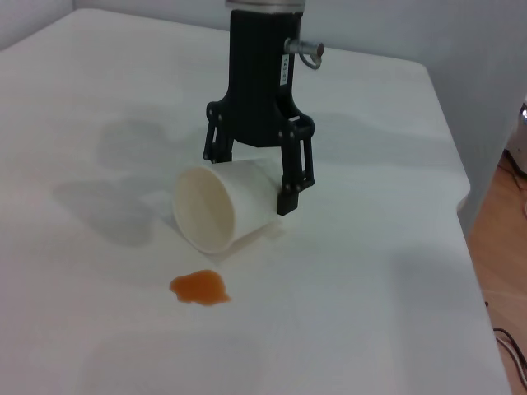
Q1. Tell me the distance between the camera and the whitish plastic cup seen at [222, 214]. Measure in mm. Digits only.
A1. 380

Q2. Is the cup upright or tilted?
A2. Tilted onto its side

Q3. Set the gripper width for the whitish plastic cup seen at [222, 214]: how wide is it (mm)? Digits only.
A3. 84

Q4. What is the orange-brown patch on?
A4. It is on the white tabletop.

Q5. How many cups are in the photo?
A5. One

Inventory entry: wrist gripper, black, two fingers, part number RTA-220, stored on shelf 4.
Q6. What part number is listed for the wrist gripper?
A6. RTA-220

